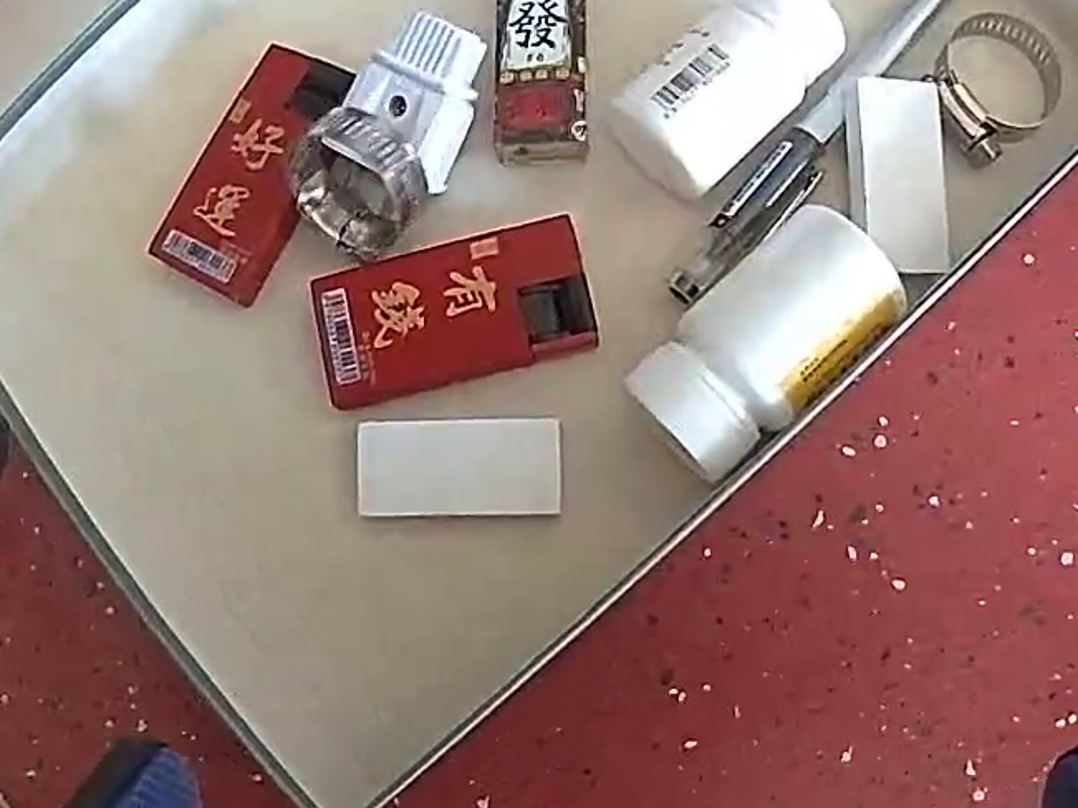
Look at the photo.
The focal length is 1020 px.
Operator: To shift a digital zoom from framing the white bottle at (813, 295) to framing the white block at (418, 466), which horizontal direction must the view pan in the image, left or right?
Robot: left
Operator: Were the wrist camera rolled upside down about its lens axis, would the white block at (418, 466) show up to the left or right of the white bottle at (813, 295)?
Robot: right
